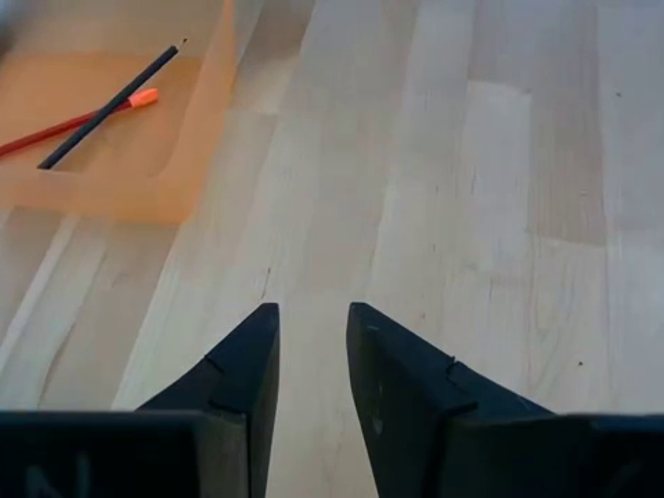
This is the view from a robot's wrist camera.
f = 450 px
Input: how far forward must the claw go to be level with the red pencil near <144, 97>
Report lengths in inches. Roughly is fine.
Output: 12 inches
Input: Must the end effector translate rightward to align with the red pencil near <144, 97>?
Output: No
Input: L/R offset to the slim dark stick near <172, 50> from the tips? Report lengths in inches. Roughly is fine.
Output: Left: 4 inches
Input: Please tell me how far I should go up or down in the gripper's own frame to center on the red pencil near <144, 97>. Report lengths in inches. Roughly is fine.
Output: Up: 2 inches
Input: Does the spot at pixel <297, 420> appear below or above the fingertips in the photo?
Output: Below
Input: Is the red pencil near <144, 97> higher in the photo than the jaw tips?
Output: Yes
